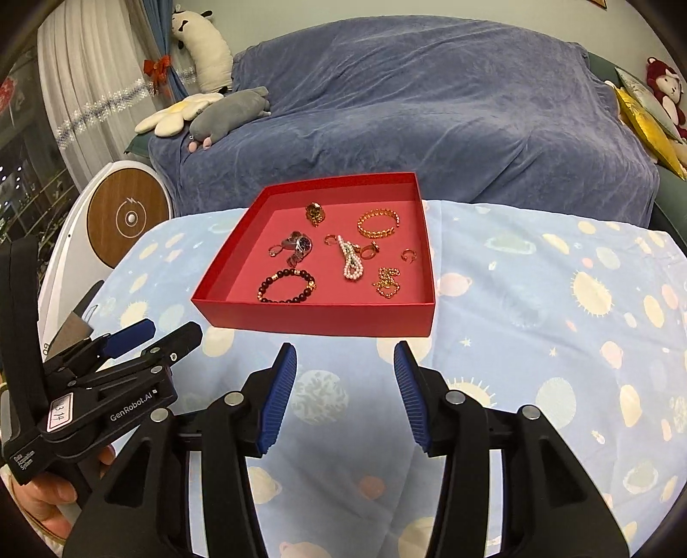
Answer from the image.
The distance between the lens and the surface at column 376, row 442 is 17.6 centimeters.
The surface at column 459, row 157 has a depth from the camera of 67.9 centimeters.
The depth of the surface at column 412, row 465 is 15.7 centimeters.
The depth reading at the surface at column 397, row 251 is 31.5 centimeters.
